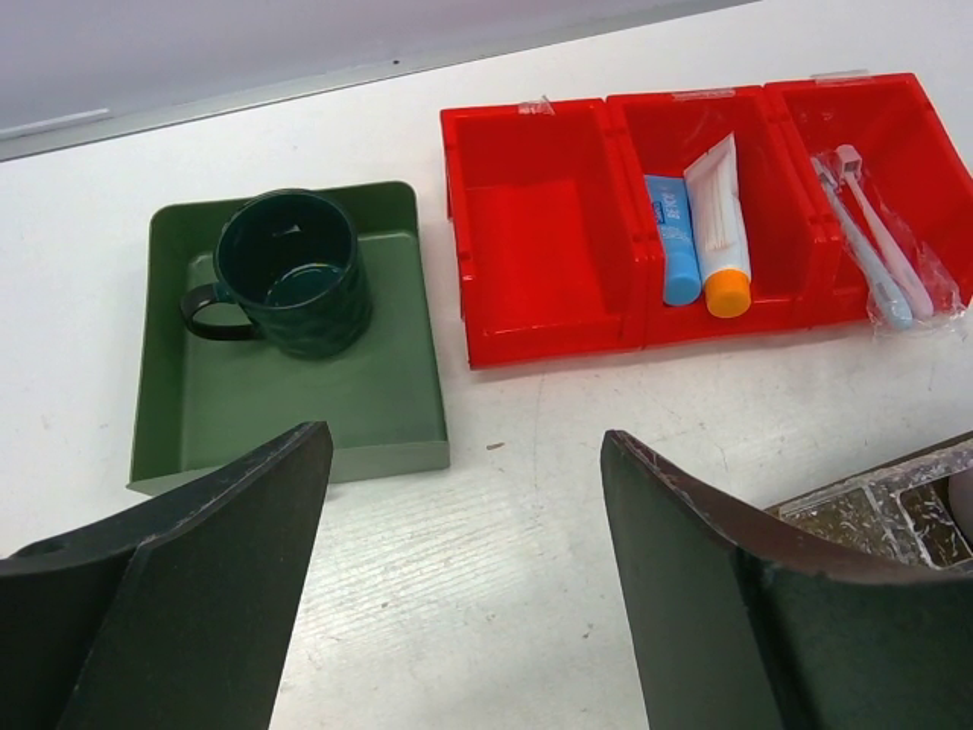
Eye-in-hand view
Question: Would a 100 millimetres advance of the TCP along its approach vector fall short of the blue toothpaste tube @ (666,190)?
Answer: Yes

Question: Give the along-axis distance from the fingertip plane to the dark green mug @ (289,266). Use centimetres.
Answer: 25.3 centimetres

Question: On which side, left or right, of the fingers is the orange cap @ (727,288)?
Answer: Right

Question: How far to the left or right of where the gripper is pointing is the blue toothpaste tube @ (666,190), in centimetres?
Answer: 14.2 centimetres to the right

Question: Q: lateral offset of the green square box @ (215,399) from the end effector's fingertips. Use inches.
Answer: 7.3 inches to the left

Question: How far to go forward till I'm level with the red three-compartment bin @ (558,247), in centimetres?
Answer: 28.7 centimetres

